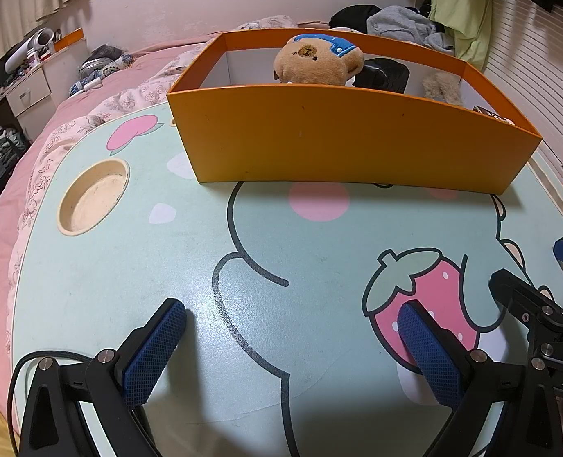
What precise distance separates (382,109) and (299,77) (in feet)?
0.175

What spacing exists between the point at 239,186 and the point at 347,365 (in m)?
0.117

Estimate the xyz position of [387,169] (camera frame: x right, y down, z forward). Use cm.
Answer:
(6.2, -3.5, 13.5)

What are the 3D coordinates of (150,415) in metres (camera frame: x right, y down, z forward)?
(-0.065, 0.090, 0.083)

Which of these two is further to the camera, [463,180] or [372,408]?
[463,180]

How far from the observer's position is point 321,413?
85 millimetres

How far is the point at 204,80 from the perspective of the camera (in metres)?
0.135

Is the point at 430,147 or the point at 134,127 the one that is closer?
the point at 430,147

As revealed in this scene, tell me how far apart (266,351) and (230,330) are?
0.020 metres

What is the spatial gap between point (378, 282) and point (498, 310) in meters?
0.086

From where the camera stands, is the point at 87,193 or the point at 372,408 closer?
the point at 372,408

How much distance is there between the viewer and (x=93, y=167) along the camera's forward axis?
0.170m

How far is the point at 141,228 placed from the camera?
140 mm

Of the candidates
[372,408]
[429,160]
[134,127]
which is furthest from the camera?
[134,127]

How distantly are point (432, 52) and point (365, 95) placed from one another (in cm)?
13.8

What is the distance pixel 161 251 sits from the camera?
13.1cm

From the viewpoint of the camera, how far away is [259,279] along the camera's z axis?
0.395 feet

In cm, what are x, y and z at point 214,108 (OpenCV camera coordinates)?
(-3.2, -5.7, 10.5)

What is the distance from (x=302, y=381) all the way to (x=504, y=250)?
15.5 centimetres

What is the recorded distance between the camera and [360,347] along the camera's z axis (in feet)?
0.330

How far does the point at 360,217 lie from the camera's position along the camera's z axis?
13.6 cm

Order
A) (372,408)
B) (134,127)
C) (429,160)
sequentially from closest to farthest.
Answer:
(372,408) → (429,160) → (134,127)

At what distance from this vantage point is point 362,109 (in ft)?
0.330
